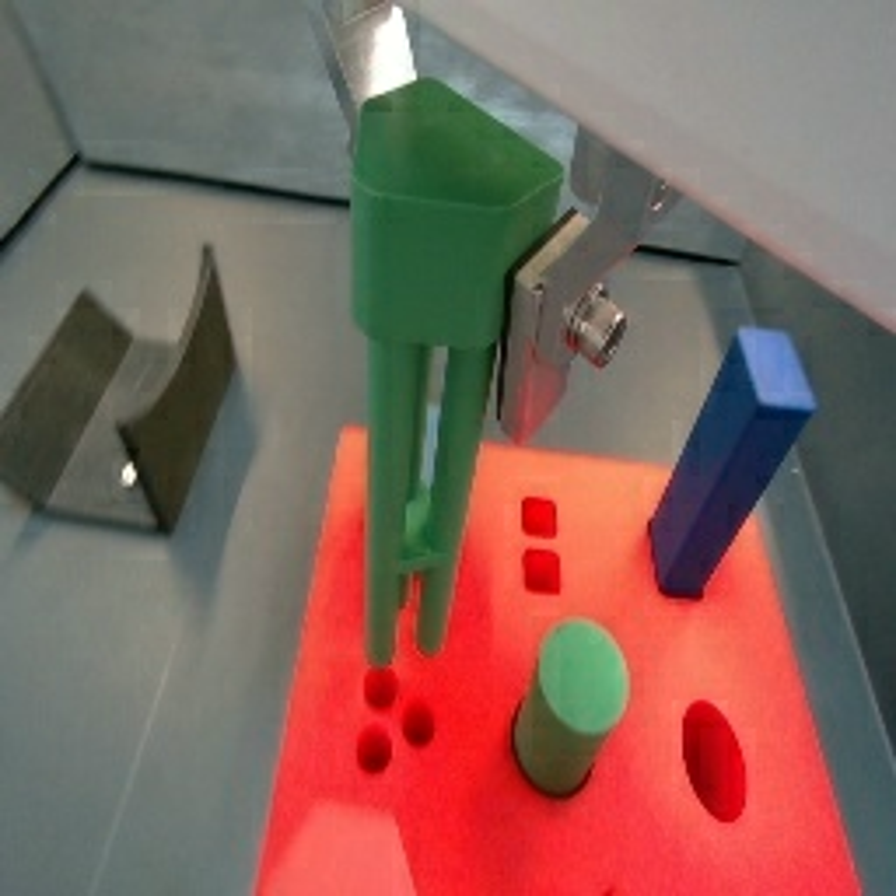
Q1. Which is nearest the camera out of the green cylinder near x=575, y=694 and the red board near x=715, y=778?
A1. green cylinder

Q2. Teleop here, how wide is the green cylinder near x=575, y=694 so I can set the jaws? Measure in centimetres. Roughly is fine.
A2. 3

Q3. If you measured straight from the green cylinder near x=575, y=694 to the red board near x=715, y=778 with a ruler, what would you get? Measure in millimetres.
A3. 108

